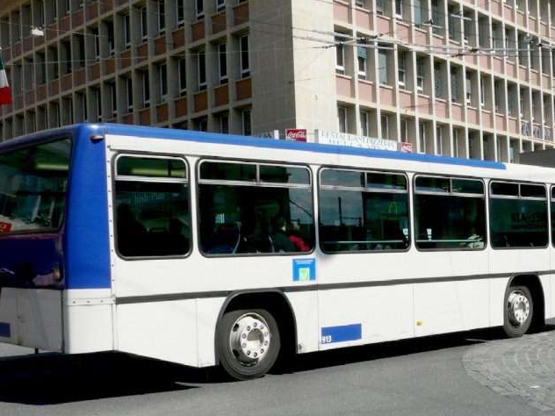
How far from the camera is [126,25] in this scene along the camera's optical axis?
41597 millimetres

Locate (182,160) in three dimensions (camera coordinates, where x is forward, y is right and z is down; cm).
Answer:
(901, -98, -49)

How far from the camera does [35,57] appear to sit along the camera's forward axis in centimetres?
4785

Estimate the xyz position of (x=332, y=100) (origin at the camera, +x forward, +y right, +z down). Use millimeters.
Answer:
(34045, 2134, -4182)

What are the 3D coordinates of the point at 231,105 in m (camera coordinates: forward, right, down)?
(35.54, -1.87, -4.15)

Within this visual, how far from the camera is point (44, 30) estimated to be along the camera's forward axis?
46.4m

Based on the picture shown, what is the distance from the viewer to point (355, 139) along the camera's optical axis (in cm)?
3047

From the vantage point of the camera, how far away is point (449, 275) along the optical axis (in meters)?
12.1

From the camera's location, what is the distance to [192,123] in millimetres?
38140

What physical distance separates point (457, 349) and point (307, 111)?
2122cm

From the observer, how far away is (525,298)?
1375 centimetres

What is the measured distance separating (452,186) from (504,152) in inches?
1389

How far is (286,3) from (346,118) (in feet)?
18.9

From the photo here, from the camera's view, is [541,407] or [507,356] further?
[507,356]

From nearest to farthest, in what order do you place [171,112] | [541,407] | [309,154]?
[541,407] → [309,154] → [171,112]

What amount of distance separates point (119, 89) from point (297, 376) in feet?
110

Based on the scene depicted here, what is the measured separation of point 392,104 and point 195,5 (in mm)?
9511

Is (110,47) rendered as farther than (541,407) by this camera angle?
Yes

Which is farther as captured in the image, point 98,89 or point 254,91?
point 98,89

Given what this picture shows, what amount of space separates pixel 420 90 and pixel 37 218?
33285mm

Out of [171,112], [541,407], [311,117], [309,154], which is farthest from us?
[171,112]

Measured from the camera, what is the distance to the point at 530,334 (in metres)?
14.0

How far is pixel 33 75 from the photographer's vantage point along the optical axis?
4825 cm
